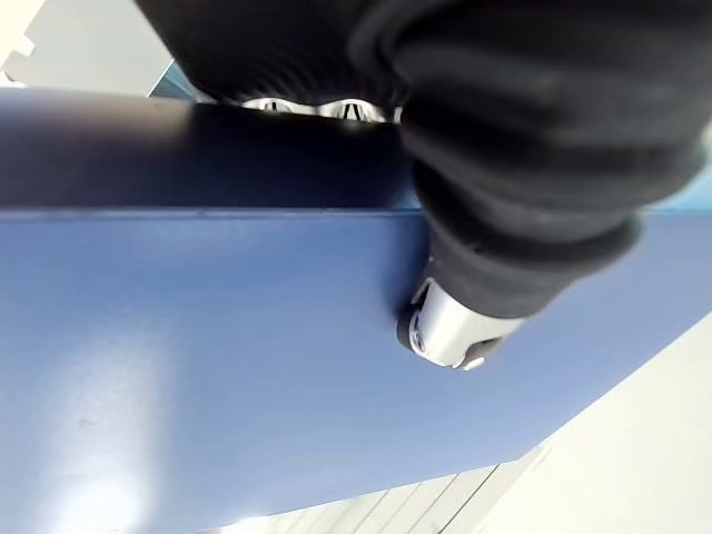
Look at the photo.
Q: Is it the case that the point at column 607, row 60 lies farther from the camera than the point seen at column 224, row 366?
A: no
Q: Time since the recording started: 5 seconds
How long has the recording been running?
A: 5 seconds
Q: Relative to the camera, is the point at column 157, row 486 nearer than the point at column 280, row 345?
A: no
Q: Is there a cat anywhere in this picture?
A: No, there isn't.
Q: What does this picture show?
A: It is a close-up of a black, ribbed gripper part with a shiny metal tip in front of a large, smooth blue surface.
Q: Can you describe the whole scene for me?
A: A dark, blurry gripper part with a silvery tip reaches down from the top of the view. Behind it is a broad, flat blue surface with a bright glare at the lower left. The surroundings are pale and very bright, with some thin dark lines near the bottom.
